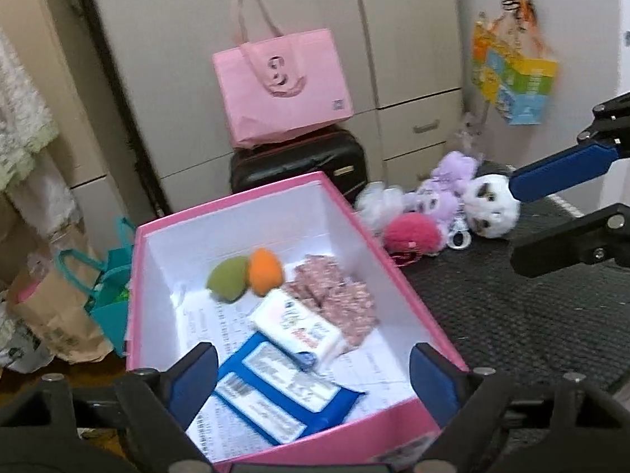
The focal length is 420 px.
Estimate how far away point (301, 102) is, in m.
1.016
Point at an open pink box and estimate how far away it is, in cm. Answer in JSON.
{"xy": [420, 322], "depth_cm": 26.7}
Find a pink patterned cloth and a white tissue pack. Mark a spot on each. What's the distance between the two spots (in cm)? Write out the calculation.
Pink patterned cloth: pixel (337, 300), depth ≈ 39.1 cm
White tissue pack: pixel (295, 331), depth ≈ 37.1 cm
Difference across the image ≈ 4.6 cm
Depth difference = 39.1 - 37.1 = 2.0 cm
Distance = √(difference across the image² + depth difference²) = √(4.6² + 2.0²) = 5.0 cm
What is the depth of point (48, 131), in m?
0.929
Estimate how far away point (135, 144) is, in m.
1.176
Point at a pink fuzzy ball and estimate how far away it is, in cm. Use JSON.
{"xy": [412, 233], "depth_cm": 45.7}
